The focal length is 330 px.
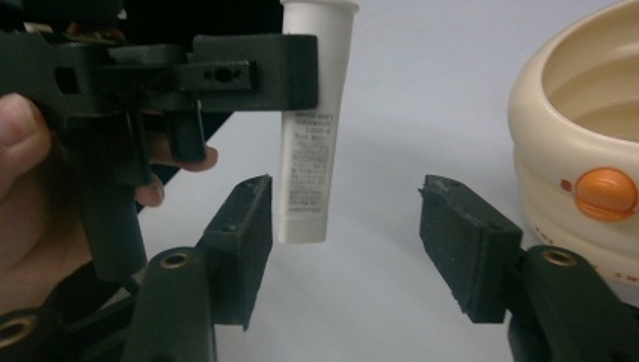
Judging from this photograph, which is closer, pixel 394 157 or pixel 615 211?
pixel 615 211

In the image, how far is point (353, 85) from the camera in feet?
1.221

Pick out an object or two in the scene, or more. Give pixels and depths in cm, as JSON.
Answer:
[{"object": "orange button", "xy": [600, 195], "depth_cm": 10.9}]

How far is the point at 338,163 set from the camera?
12.28 inches

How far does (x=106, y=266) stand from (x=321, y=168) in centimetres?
12.3

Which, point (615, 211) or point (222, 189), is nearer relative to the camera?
point (615, 211)

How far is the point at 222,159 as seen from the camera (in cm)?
42.7

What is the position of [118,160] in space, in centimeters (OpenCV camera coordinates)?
(-7.7, -0.8, 12.5)

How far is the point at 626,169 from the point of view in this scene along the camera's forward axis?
0.103 m

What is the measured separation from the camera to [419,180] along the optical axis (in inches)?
10.04

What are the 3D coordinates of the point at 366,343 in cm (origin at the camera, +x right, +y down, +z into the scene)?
(3.1, 10.2, 20.5)

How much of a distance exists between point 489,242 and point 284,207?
0.073 metres

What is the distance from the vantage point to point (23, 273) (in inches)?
5.96

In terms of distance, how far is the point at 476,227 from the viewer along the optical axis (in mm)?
75

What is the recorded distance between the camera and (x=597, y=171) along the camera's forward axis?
10.9 cm

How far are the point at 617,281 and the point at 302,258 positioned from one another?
193 mm

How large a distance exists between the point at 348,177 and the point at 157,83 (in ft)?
0.691

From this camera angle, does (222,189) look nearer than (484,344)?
No
